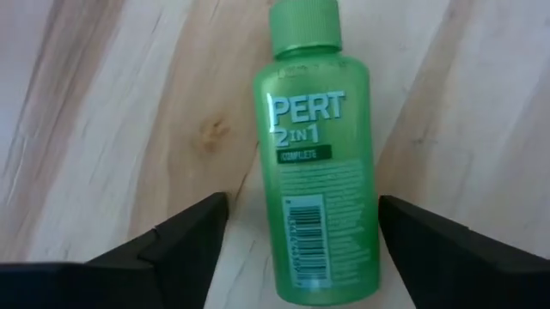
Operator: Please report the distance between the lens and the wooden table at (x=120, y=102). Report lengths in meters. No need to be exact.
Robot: ~0.10 meters
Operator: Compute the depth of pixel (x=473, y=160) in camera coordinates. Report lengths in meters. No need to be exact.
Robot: ~0.11 meters
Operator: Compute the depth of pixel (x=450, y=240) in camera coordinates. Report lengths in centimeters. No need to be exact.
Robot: ~7 centimeters
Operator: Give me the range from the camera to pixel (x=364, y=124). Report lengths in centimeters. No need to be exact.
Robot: ~8 centimeters
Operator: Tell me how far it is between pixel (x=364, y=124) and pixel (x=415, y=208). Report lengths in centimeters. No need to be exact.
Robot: ~4 centimeters
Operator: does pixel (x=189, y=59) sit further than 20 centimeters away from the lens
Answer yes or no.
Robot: no
